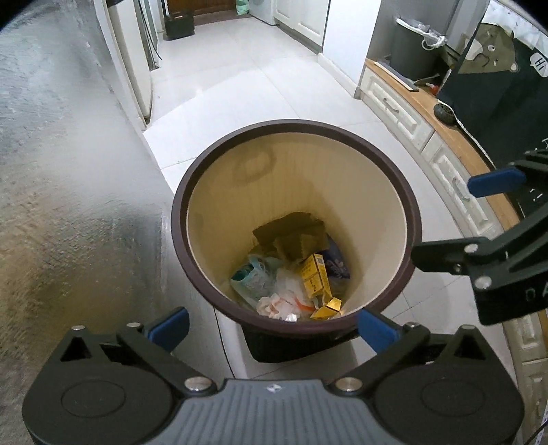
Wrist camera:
Which has the lower depth value, point (232,391) or point (178,192)? Reply in plain English.
Closer: point (232,391)
How much distance lies between point (334,361) and point (463,384), point to point? Reply in plain English.
Estimated: 660 mm.
Depth of point (469,297) from the viewer? Reply in plain English.
I'd say 715 mm.
What is the distance between the camera and point (463,384)? Reply in plain English.
I'd estimate 48 mm.
Estimate depth: point (334,361). Reply in plain English.
Depth: 640 mm.
How far does the camera sit from point (321,80)? Reply in plain English.
Its depth is about 1181 mm.
Range to point (473,201)? Reply in plain English.
Maybe 708 mm.
